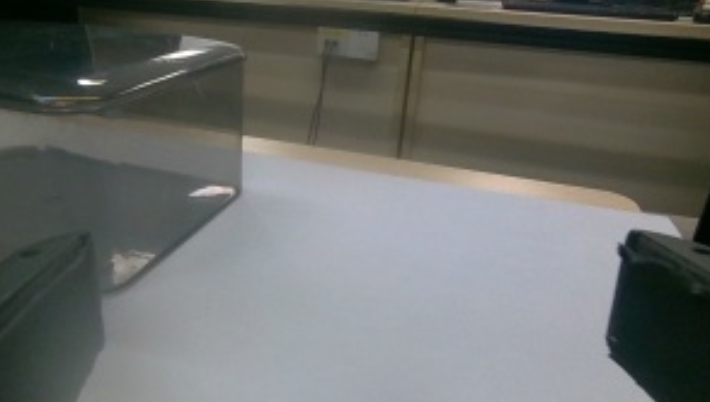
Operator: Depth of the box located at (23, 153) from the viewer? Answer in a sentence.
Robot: The estimated depth of the box located at (23, 153) from the camera is 22.3 centimeters.
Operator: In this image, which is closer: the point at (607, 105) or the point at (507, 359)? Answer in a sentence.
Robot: Between the point at (507, 359) and the point at (607, 105), the nearer to the camera turns out to be the point at (507, 359).
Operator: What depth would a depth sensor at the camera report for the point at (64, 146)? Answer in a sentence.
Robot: The camera's distance to the point at (64, 146) comes out to 21.7 centimeters.
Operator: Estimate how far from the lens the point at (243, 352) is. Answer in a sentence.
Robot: From the viewpoint of this photo, the point at (243, 352) is 22.5 centimeters away.
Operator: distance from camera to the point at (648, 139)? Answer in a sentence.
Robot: The point at (648, 139) appears at a camera distance of 142.7 centimeters.
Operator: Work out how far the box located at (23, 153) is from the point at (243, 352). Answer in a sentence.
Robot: In the real scene, the box located at (23, 153) and the point at (243, 352) are separated by 13.3 centimeters, point to point.
